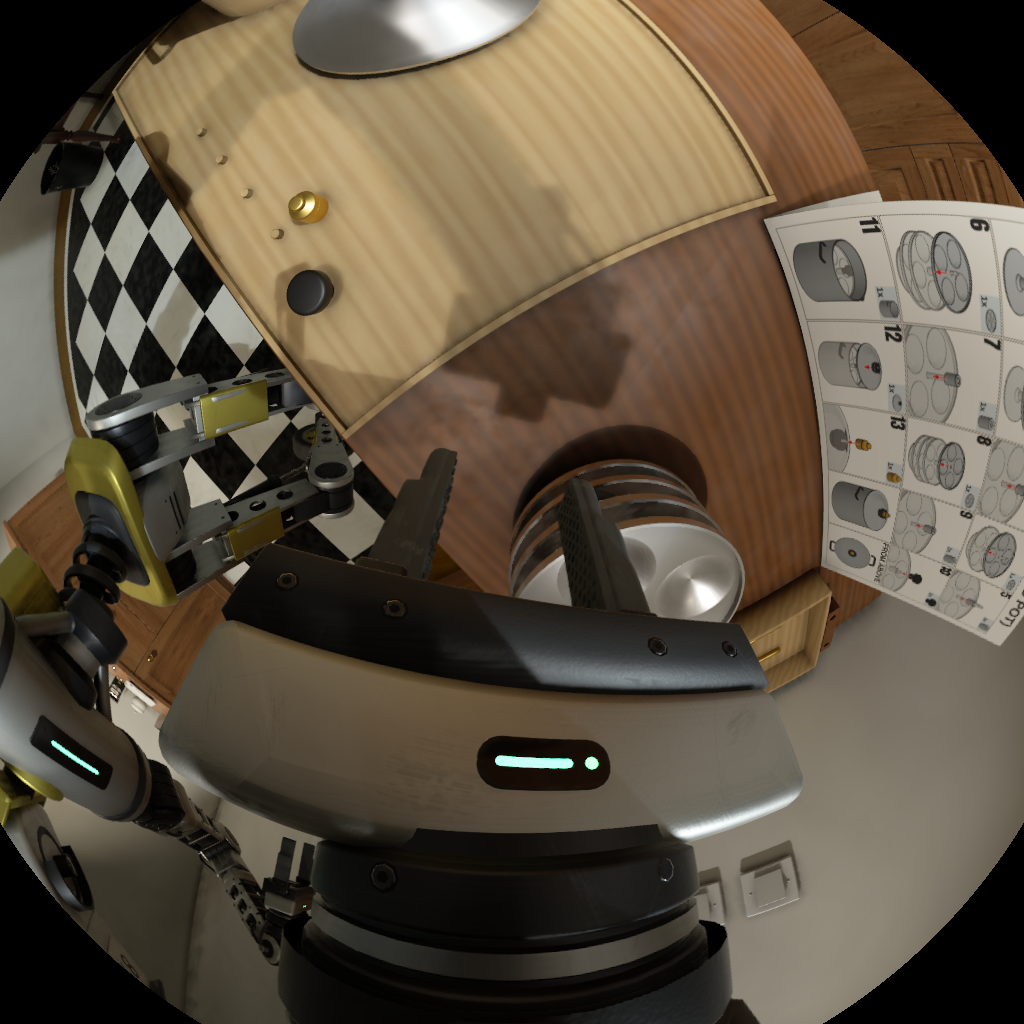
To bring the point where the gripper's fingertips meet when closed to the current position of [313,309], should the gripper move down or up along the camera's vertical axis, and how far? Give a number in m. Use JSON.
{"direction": "up", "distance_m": 0.119}

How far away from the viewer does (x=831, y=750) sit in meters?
0.33

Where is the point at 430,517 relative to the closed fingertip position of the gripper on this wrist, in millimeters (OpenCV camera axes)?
(-23, 13, -49)

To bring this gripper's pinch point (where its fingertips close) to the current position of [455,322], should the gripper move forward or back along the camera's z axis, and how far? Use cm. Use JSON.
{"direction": "forward", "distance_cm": 6.6}

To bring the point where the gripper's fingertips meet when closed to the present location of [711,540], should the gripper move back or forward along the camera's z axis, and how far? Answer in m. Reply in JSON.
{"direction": "forward", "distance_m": 0.044}

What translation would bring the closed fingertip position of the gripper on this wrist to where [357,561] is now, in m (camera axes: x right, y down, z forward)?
(-0.034, 0.023, -0.075)

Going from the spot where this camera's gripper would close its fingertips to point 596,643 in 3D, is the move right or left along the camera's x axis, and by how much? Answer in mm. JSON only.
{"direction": "right", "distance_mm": 17}

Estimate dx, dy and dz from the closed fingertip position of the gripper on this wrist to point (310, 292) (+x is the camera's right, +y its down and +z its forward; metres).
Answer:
(-0.128, -0.128, 0.024)

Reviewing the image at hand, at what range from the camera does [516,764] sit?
0.129 ft

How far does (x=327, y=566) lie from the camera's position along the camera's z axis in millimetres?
61

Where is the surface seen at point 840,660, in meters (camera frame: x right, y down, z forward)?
(0.600, 0.271, 0.424)

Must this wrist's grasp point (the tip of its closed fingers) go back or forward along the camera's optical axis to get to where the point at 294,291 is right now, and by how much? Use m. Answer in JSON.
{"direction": "forward", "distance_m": 0.022}

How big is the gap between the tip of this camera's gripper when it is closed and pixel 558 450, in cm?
13.9

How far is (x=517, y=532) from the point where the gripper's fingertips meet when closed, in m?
0.14

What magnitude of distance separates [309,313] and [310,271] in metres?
0.03

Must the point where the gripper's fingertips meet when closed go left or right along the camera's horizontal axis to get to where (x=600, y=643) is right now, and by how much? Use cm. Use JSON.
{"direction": "right", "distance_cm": 1.7}

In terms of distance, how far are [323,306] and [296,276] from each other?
30 mm

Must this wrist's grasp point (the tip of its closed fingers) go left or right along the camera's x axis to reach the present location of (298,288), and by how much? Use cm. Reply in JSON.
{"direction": "left", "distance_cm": 13.7}

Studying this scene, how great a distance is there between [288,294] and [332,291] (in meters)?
0.03

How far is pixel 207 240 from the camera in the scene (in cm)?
15.6
